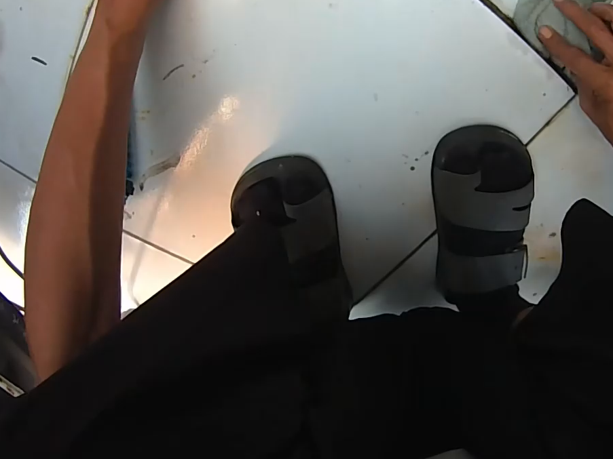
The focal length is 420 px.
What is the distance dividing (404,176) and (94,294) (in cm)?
28.3

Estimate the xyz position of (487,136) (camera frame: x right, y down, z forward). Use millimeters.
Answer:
(156, -80, 333)

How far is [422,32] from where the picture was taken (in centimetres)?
28.6

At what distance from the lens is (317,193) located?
0.38 metres

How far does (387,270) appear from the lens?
47.8cm

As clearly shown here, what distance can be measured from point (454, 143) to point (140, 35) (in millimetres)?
265

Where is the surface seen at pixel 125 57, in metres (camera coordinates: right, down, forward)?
(-0.118, -0.102, 0.230)

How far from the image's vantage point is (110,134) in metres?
0.23

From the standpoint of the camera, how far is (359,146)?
0.36 meters

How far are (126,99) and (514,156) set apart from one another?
32.0cm

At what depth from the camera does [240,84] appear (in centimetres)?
32.7

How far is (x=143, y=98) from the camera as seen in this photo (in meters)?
0.34

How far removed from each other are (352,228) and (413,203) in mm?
69

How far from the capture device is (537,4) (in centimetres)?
27.3

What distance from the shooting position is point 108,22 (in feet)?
0.73

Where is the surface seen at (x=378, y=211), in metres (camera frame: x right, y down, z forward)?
(0.072, -0.018, 0.415)
